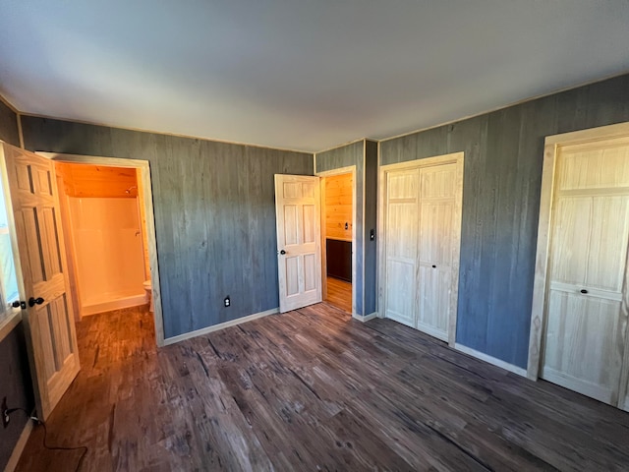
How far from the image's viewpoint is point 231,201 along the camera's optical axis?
3.45 meters

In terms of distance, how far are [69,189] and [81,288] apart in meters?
1.55

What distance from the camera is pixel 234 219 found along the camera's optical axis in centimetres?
351

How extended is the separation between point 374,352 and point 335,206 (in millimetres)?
3475

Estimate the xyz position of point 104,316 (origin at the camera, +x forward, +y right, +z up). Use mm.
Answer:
(3957, -3180, -1214)

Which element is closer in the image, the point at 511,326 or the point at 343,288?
the point at 511,326

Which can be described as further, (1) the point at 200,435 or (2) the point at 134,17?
(1) the point at 200,435

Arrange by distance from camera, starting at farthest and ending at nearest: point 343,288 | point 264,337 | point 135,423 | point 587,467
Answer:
point 343,288, point 264,337, point 135,423, point 587,467

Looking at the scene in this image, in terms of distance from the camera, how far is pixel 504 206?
95.7 inches

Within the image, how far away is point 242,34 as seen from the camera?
4.39 feet

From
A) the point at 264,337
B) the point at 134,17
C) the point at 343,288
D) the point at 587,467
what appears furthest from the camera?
the point at 343,288

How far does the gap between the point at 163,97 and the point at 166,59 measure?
2.02ft

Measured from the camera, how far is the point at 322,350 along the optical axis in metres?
2.92

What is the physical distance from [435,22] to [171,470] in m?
2.89

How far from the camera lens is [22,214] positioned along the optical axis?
74.0 inches

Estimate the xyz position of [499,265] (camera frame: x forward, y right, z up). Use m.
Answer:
(2.51, 1.78, -0.29)

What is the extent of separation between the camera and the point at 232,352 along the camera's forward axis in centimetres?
293

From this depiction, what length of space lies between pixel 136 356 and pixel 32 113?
8.31ft

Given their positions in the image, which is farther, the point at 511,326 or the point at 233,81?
the point at 511,326

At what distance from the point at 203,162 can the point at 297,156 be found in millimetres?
1379

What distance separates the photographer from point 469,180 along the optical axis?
266 centimetres

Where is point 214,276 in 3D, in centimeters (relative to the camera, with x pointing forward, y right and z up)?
(341, -130, -53)

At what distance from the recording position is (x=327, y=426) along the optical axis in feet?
6.30
